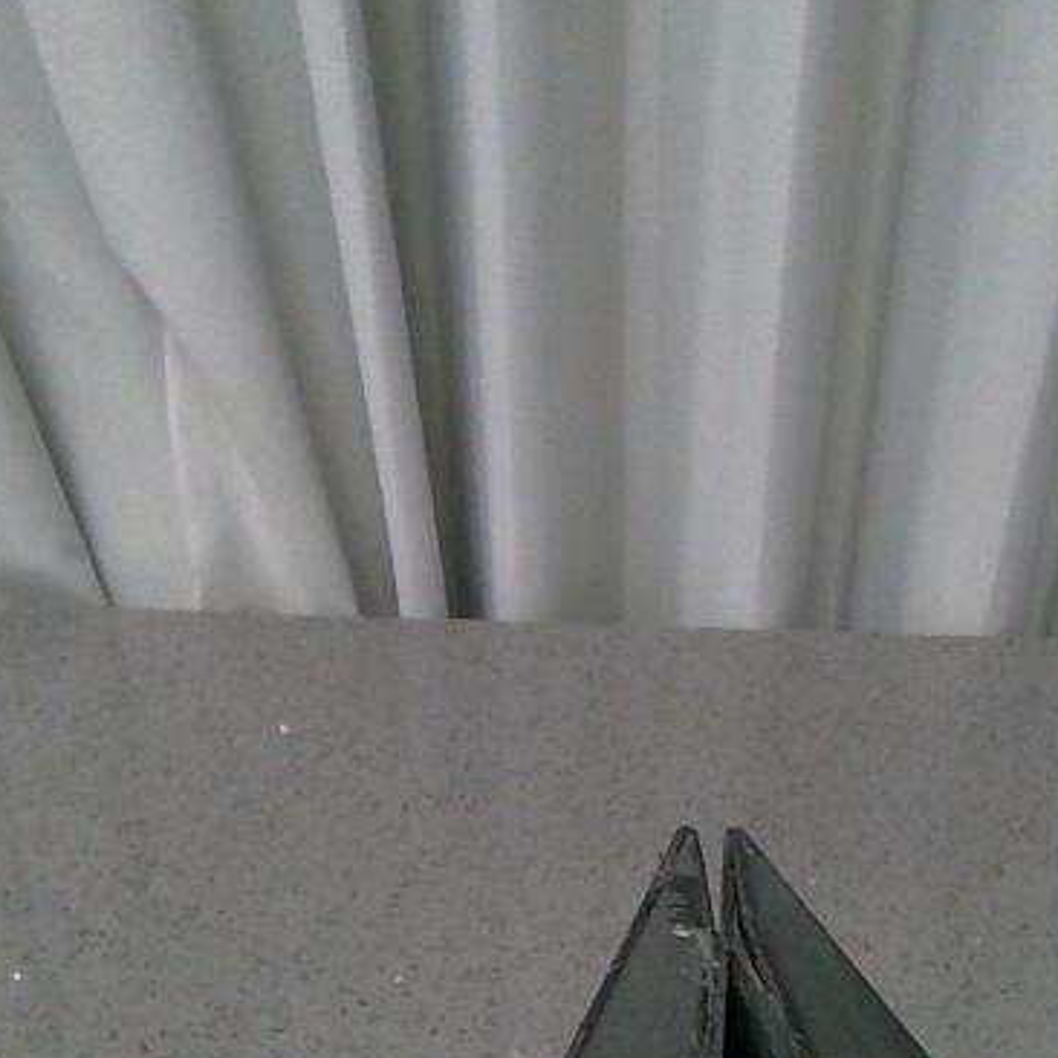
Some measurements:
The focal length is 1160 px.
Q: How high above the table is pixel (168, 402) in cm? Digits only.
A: 12.9
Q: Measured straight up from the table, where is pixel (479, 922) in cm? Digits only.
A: 0.0
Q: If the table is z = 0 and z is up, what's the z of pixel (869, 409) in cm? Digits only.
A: 11.4
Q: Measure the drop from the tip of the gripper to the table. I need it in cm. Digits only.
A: 28.3
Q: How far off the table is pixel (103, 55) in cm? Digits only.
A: 30.7
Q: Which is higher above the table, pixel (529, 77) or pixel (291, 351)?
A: pixel (529, 77)
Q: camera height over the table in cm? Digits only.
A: 35.3
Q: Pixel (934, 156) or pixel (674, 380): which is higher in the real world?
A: pixel (934, 156)
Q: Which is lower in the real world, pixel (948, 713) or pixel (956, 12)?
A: pixel (948, 713)
